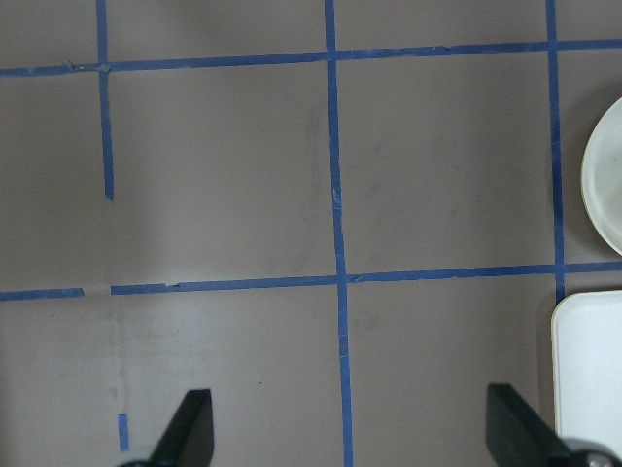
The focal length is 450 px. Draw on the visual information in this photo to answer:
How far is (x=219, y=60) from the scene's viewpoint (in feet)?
1.580

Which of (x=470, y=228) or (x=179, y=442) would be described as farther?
(x=470, y=228)

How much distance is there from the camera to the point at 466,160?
1.595 feet

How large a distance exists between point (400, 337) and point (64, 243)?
1.245 feet

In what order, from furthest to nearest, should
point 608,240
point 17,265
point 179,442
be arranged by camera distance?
point 17,265
point 608,240
point 179,442

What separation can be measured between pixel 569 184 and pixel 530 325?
0.158m

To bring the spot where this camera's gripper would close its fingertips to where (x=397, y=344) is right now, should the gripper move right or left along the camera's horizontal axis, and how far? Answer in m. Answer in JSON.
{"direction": "right", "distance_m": 0.080}

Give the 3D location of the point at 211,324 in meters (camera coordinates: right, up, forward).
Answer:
(-0.111, -0.099, 0.494)

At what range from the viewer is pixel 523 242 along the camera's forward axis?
49.0 cm

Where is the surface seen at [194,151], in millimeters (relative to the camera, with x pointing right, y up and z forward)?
(-127, 88, 486)

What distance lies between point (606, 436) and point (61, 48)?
28.63 inches

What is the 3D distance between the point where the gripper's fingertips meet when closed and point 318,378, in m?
0.351

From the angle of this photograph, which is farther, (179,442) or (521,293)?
(521,293)

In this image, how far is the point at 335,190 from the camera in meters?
0.488

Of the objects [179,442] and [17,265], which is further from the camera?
[17,265]

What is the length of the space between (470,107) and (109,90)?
0.387 metres

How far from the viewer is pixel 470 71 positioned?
1.581ft

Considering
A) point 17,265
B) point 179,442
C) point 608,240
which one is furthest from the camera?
point 17,265

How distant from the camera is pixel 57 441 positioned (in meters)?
0.500

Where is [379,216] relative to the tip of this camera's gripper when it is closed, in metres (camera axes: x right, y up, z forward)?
(0.060, 0.076, 0.329)

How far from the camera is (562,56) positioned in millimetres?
481

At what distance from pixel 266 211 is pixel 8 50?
326 mm

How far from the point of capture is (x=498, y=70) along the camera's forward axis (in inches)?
18.97

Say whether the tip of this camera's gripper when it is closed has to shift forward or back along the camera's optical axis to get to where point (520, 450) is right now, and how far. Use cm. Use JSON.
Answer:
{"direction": "back", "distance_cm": 3.9}

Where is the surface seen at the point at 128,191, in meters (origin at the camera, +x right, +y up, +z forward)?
(-0.199, 0.046, 0.488)

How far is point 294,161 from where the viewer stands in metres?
0.486

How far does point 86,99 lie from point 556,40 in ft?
1.664
